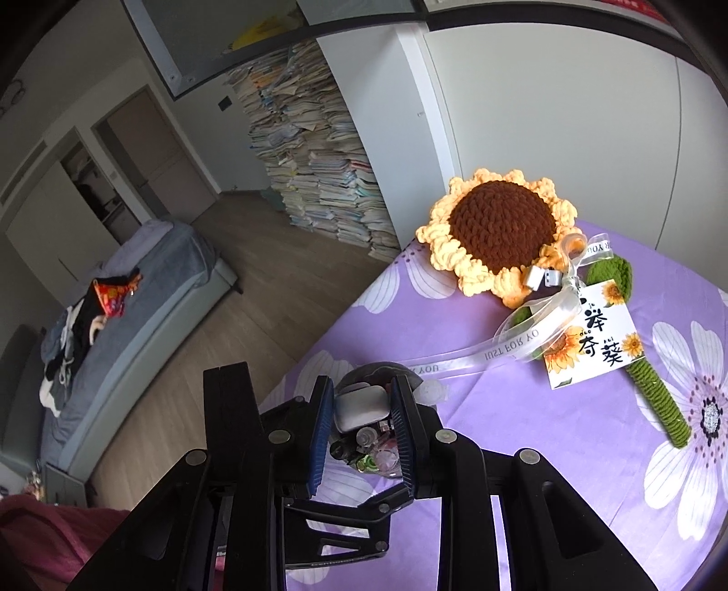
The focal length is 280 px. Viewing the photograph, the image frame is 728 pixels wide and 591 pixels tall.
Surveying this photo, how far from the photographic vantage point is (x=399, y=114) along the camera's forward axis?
0.525 metres

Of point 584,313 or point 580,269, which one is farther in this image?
point 580,269

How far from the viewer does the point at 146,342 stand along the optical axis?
1.099 metres

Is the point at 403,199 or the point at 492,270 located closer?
the point at 492,270

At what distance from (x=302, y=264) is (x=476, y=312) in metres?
1.200

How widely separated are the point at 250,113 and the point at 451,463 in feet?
4.815

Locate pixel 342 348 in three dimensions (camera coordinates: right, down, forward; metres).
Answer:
(-0.022, 0.043, 0.325)

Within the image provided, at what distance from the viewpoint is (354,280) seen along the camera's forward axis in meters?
1.184

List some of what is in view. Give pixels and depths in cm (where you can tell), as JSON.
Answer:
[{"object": "card", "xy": [592, 332], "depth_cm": 19.5}, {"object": "green stem", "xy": [655, 400]}, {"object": "ribbon", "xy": [514, 346], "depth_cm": 22.0}, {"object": "crocheted sunflower", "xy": [496, 232], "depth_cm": 26.4}]

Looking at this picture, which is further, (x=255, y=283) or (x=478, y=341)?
(x=255, y=283)

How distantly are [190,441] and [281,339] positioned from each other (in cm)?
61.1

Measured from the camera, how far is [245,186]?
8.501ft

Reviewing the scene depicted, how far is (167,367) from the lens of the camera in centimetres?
127.6

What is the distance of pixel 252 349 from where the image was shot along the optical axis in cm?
113.3

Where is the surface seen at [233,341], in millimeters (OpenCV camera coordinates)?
(-599, 143, 1212)

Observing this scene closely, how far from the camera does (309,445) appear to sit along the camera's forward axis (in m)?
0.079

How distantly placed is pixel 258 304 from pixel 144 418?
0.935 m

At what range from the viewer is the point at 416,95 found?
1.495 ft
